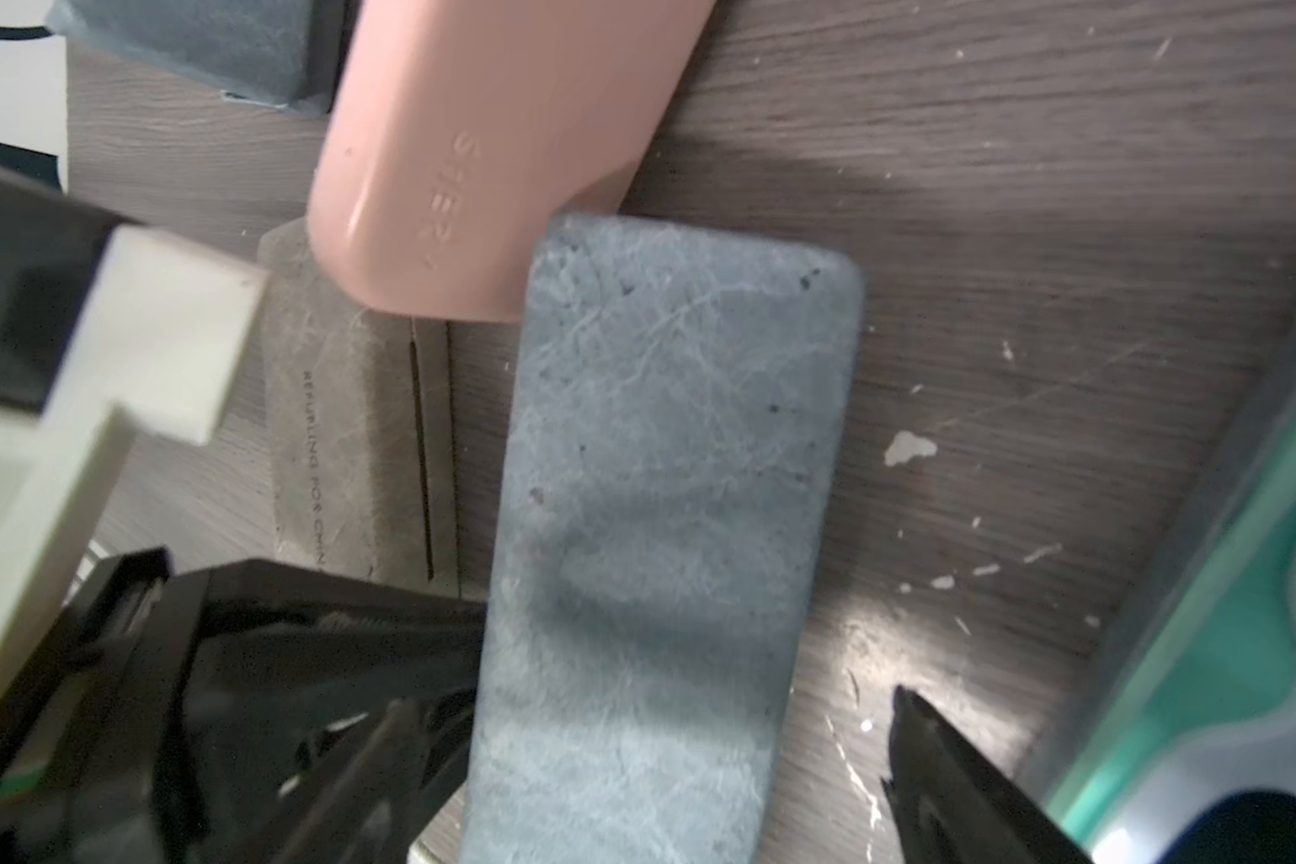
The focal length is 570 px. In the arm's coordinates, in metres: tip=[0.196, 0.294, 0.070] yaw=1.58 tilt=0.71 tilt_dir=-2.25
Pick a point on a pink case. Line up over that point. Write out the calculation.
Pink case: at (516, 88)
Where the gripper would land: (697, 695)
Gap right in the image ≈ -0.039 m
Gap up in the image ≈ 0.107 m
Image right, in the arm's axes = (cos(yaw), sin(yaw)) = (cos(1.58), sin(1.58)) = (-0.009, 1.000)
Image up, in the arm's axes = (-sin(yaw), cos(yaw)) = (-1.000, -0.009)
Move = gap right × image right + gap up × image up = -0.039 × (-0.009, 1.000) + 0.107 × (-1.000, -0.009) = (-0.107, -0.040) m
Target = tip + move = (0.196, 0.294) + (-0.107, -0.040) = (0.089, 0.254) m
Length of the move = √((-0.107)² + (-0.040)²) = 0.114 m
Lined up to begin with (within 0.02 m)? 0.114 ≥ 0.02, so no
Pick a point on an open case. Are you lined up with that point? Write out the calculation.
Open case: at (1287, 546)
Where the gripper would land: (697, 695)
Gap right in the image ≈ 0.083 m
Gap up in the image ≈ 0.029 m
Image right, in the arm's axes = (cos(yaw), sin(yaw)) = (cos(1.58), sin(1.58)) = (-0.009, 1.000)
Image up, in the arm's axes = (-sin(yaw), cos(yaw)) = (-1.000, -0.009)
Move = gap right × image right + gap up × image up = 0.083 × (-0.009, 1.000) + 0.029 × (-1.000, -0.009) = (-0.030, 0.083) m
Target = tip + move = (0.196, 0.294) + (-0.030, 0.083) = (0.166, 0.377) m
Length of the move = √((-0.030)² + 0.083²) = 0.088 m
Lined up (within 0.02 m)? 0.088 ≥ 0.02, so no
